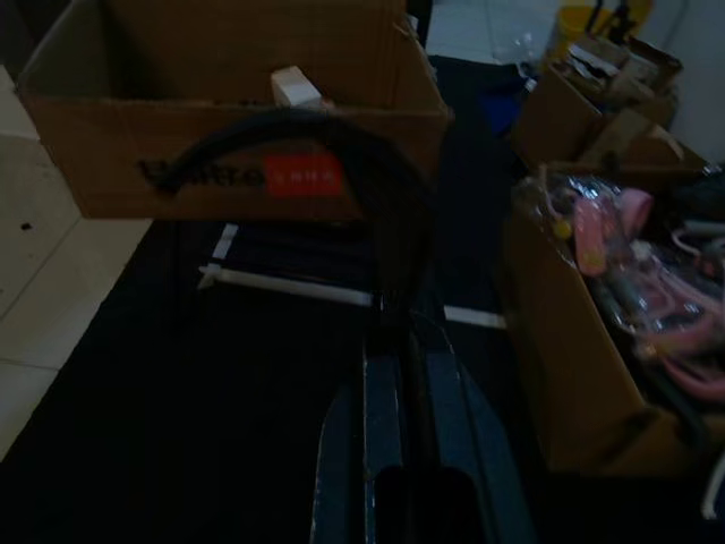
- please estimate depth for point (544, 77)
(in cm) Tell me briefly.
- About 120.6 centimetres from the camera.
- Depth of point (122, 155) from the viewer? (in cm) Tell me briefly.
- 47.8 centimetres.
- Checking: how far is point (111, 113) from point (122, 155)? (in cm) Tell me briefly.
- About 5.1 centimetres.
